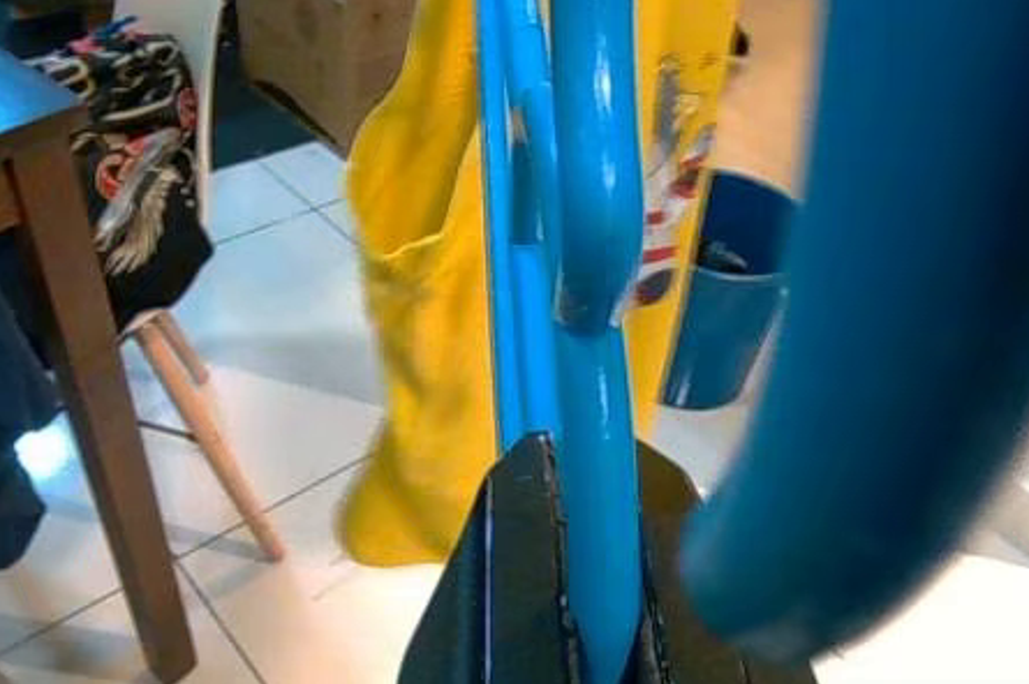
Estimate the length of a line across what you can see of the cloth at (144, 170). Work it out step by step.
Actual size ~ 26.1 cm
Edges: (99, 29), (183, 291)
Apparent size = sqrt((183 - 99)**2 + (291 - 29)**2) = 275 px
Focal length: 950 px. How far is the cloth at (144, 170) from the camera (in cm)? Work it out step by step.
Depth = focal length * actual size / apparent size = 950 * 26.1 / 275 = 90.2 cm
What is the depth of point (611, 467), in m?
0.075
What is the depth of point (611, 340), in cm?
7.9
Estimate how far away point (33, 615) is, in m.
1.061
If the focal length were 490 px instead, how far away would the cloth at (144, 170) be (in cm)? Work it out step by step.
Depth = focal length * actual size / apparent size = 490 * 26.1 / 275 = 46.5 cm
